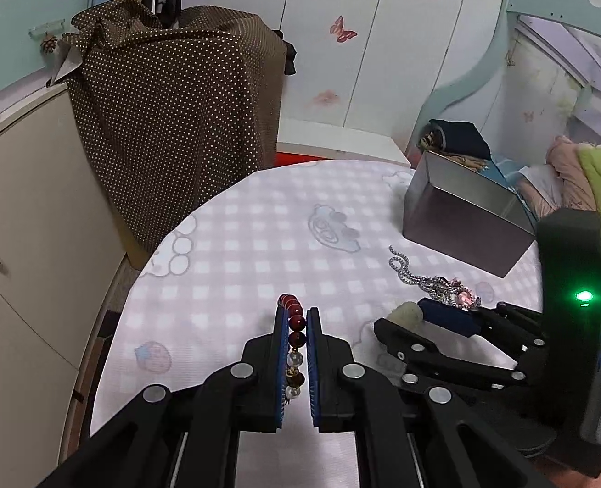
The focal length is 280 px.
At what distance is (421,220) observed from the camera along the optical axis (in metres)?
0.260

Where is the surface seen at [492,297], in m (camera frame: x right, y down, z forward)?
(0.199, 0.056, 0.239)

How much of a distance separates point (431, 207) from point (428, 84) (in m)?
1.282

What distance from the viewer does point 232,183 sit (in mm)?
640

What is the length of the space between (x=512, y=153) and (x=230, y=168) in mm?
1702

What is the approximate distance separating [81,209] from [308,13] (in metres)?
1.161

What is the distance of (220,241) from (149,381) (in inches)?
5.13

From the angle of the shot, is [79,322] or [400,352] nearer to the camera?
[400,352]

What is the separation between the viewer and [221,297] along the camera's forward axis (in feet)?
0.643

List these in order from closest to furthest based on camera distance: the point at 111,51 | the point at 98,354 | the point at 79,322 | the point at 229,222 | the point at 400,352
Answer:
1. the point at 400,352
2. the point at 229,222
3. the point at 111,51
4. the point at 79,322
5. the point at 98,354

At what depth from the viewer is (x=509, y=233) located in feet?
0.746

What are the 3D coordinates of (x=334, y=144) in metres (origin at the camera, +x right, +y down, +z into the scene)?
(0.148, -0.424, 1.147)

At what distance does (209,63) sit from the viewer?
1.531ft

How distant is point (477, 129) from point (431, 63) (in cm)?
47.7

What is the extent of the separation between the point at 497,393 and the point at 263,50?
75.6 cm

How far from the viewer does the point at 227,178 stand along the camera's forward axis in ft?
2.080

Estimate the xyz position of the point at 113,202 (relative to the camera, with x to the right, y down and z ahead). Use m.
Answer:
(-0.570, -0.129, 0.715)

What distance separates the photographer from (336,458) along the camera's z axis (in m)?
0.128

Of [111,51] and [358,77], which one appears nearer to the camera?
[111,51]

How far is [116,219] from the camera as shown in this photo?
80.6 cm

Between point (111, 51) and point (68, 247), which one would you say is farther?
point (68, 247)

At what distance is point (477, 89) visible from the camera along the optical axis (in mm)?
1101

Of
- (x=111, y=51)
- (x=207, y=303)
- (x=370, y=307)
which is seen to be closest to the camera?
(x=207, y=303)
